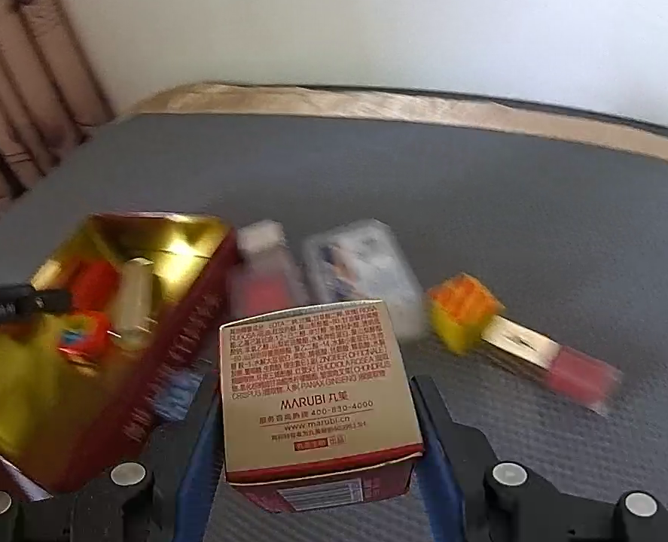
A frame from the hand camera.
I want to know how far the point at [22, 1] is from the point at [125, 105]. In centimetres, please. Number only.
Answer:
34.0
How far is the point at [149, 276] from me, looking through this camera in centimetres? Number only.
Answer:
37.5
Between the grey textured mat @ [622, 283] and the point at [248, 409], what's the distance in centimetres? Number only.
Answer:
30.1
